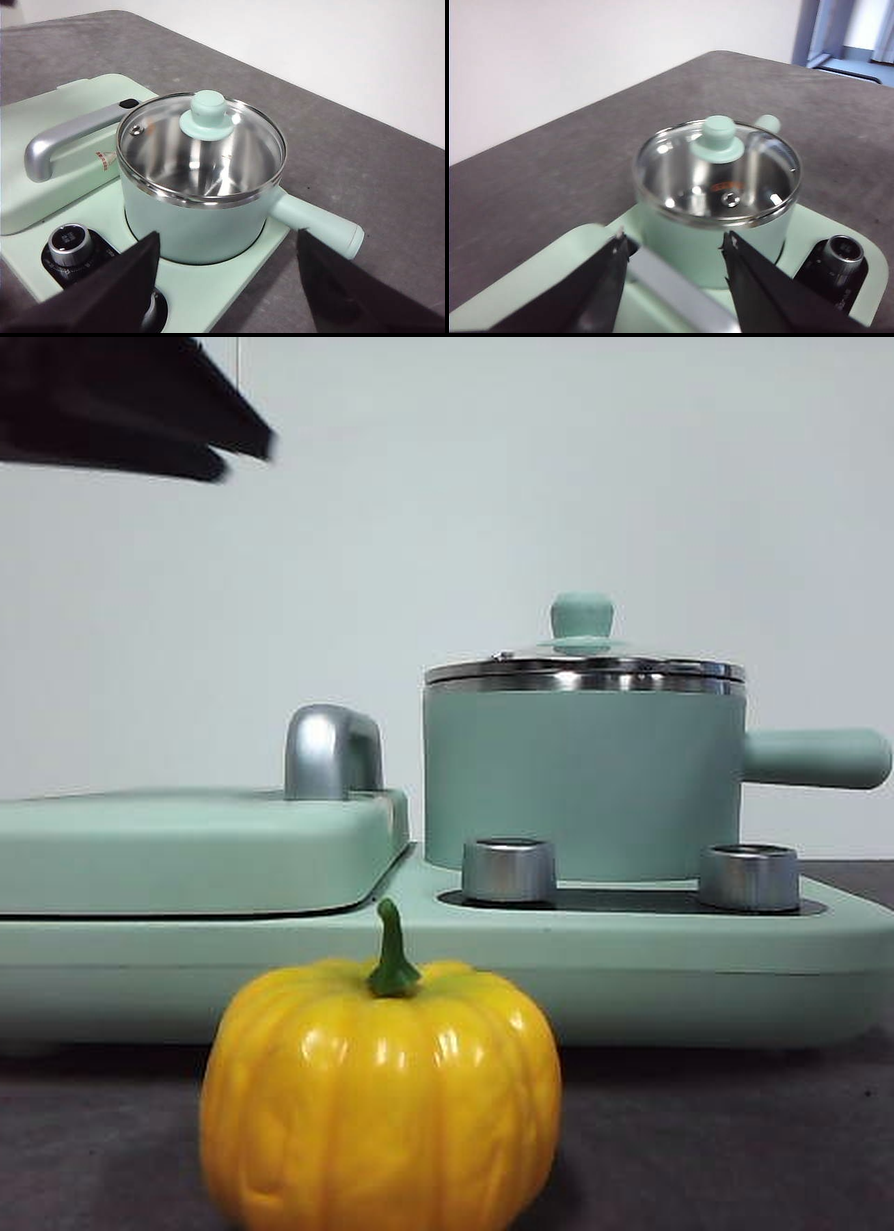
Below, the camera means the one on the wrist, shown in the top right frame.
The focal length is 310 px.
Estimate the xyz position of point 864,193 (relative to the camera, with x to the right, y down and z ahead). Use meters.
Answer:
(0.276, 0.039, 0.467)

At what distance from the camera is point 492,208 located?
477 millimetres

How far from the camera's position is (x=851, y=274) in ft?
1.010

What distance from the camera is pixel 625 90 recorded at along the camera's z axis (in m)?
0.800

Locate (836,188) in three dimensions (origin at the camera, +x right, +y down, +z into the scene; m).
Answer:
(0.239, 0.033, 0.476)

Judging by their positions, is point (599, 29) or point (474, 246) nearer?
point (474, 246)

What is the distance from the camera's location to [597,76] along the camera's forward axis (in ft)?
2.402

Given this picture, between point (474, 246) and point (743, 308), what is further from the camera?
point (474, 246)

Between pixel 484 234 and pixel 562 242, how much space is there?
204 millimetres

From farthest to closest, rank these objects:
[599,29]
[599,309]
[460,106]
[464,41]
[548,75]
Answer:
[599,29]
[548,75]
[460,106]
[464,41]
[599,309]

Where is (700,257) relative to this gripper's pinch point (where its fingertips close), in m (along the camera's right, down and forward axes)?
(0.019, 0.048, 0.150)

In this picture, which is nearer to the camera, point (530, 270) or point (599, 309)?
point (599, 309)

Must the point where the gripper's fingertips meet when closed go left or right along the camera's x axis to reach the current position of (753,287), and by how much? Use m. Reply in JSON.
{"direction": "right", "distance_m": 0.020}

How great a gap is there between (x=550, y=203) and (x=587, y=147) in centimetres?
15.0

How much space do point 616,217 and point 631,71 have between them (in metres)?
0.477

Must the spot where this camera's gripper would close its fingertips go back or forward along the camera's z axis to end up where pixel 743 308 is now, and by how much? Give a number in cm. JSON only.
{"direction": "back", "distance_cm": 2.5}

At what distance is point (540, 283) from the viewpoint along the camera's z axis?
271mm

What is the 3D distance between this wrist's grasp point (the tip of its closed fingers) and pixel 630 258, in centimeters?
13.4

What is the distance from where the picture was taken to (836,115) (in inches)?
25.62

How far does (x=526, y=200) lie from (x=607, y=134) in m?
0.206

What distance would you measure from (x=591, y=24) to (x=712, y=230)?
22.96 inches

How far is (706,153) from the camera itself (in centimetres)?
29.4

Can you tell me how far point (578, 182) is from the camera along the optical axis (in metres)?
0.515

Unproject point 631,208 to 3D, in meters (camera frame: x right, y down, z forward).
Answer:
(-0.055, 0.052, 0.384)

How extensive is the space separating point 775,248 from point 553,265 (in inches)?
8.06

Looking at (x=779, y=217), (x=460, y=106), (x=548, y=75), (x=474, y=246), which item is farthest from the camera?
(x=548, y=75)

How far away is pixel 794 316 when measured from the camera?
0.069 meters
